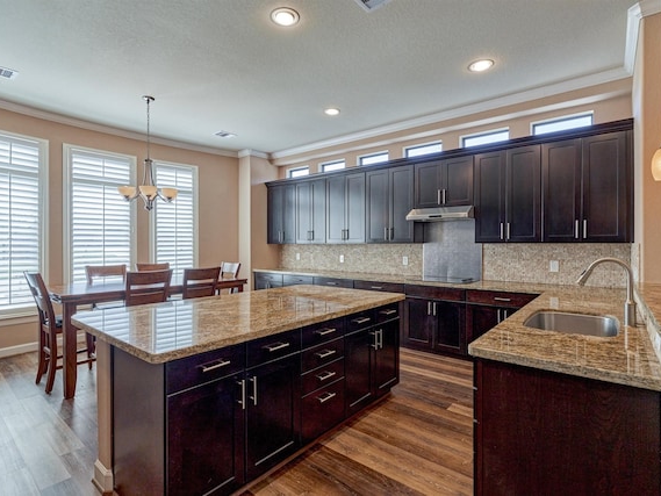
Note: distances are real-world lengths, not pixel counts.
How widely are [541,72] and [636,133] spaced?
3.31 feet

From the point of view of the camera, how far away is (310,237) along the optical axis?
19.7 ft

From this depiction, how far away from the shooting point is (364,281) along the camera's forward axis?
16.0 ft

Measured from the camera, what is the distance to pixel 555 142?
3.75 metres

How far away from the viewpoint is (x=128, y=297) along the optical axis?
131 inches

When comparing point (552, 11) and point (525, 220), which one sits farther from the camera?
point (525, 220)

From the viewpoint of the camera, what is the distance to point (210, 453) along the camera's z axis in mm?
1727

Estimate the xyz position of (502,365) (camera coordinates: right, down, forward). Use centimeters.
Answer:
(71, 48, 151)

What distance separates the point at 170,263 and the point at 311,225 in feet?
7.71

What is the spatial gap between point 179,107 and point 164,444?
395cm

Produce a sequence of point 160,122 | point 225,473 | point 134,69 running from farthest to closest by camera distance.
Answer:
1. point 160,122
2. point 134,69
3. point 225,473

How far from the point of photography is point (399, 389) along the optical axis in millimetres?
3317

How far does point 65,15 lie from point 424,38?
2.70m

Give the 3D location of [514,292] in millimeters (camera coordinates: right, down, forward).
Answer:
(1864, 450, 3735)

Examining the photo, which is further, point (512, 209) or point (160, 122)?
point (160, 122)

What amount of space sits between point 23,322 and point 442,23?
547 cm

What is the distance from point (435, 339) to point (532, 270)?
4.45 ft

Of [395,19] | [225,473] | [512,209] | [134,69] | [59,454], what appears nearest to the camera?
[225,473]

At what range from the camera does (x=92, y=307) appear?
438cm

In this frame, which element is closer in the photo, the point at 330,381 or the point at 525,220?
the point at 330,381

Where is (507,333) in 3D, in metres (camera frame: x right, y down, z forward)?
(0.85, 0.42, 1.78)

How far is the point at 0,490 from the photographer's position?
1.93 metres

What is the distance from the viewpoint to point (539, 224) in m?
3.85
